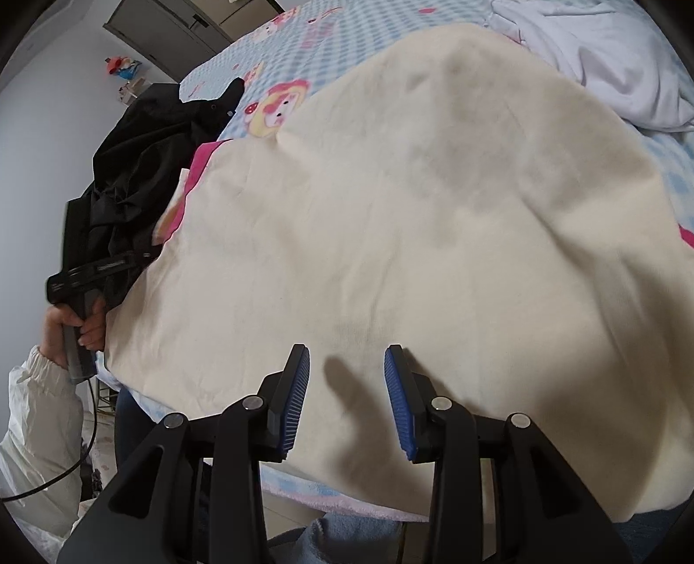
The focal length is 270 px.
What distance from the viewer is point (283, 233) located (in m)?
0.182

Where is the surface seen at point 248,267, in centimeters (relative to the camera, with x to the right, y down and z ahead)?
(-7.2, -1.1, 18.7)

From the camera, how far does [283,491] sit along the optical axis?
144mm

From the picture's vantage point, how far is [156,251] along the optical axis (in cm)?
27.5

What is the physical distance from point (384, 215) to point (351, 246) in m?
0.027

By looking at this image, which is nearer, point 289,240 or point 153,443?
point 153,443

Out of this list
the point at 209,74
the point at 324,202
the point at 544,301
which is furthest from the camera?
the point at 209,74

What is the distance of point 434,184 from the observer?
13.5cm

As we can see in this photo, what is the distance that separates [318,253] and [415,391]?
10.5cm

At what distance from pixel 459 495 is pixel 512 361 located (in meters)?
0.072

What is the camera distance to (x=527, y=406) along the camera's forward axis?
87 mm

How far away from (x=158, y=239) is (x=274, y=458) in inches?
13.20

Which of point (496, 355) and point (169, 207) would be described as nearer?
point (496, 355)

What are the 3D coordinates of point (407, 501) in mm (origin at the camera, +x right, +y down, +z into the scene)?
(31, 109, 99)

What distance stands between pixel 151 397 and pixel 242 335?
16.4cm

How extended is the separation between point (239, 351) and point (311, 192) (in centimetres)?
12.3

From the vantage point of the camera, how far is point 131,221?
304 millimetres

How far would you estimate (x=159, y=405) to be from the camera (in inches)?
8.42

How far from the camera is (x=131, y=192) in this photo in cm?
30.2

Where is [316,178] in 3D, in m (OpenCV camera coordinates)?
(-0.022, -0.076, 0.187)

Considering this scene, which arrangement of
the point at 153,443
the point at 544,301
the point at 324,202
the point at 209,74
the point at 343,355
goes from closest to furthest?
the point at 153,443
the point at 544,301
the point at 343,355
the point at 324,202
the point at 209,74

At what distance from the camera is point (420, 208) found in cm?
13.9

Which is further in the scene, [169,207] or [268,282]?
[169,207]
